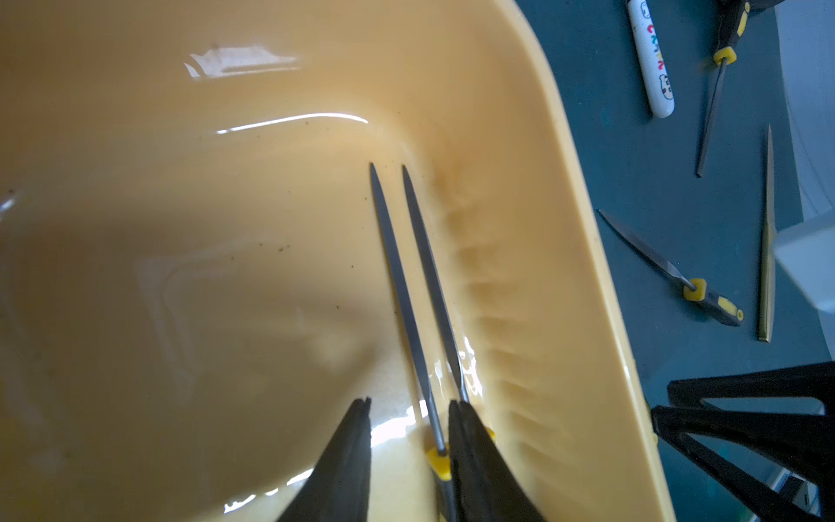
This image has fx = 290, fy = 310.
State the up/down offset of the glossy yellow plastic storage box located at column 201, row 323 from the gripper's pointing line in the gripper frame. (Unit: mm)
26mm up

State whether the glossy yellow plastic storage box appears left or right of the gripper.
left

Let me know the depth of the glossy yellow plastic storage box. (Unit: mm)
95mm

